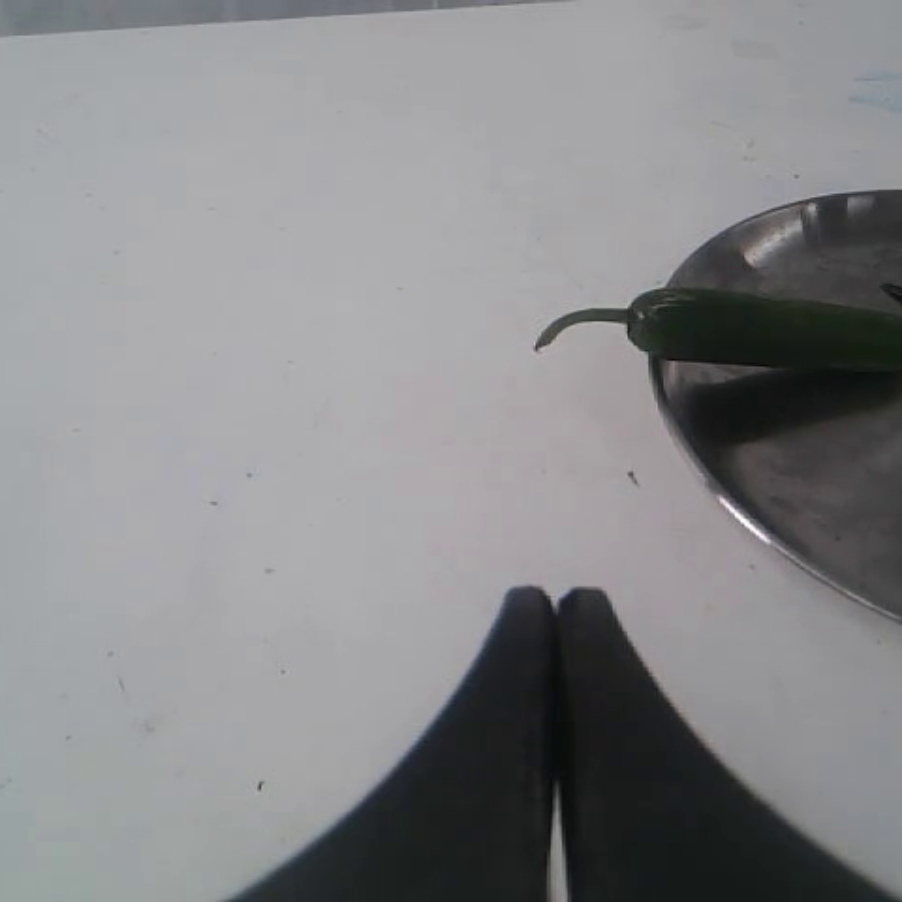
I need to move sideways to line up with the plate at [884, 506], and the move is 4 inches right.
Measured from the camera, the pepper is 13 inches away.
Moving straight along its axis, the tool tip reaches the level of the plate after 6 inches.
